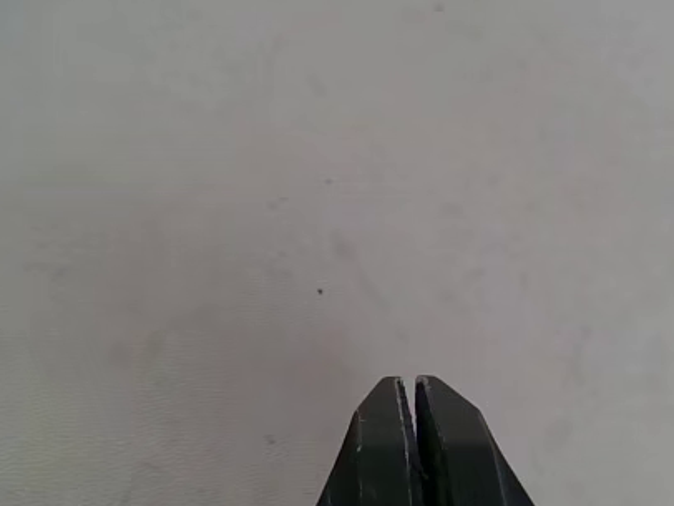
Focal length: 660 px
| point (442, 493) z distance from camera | 3 in |
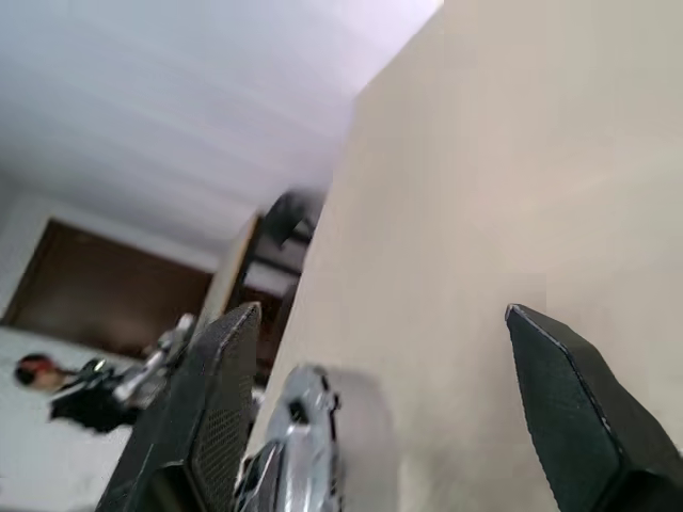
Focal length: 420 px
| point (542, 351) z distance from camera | 3 in |
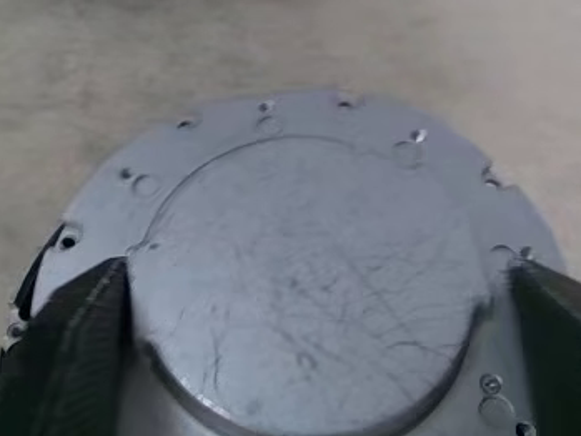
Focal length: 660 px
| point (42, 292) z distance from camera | 4 in |
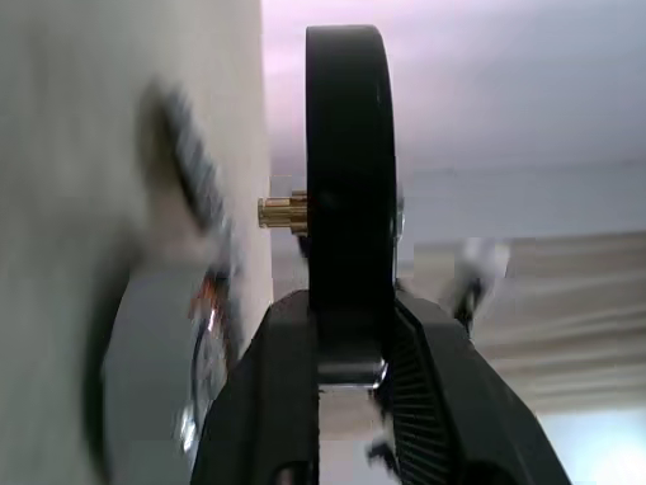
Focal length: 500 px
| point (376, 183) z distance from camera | 3 in |
